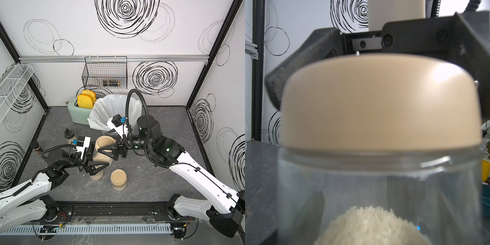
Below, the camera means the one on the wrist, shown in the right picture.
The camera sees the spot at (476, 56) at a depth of 59 millimetres.
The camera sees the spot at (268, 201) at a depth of 445 millimetres.
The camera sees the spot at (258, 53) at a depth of 675 millimetres.
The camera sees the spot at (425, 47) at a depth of 102 millimetres.
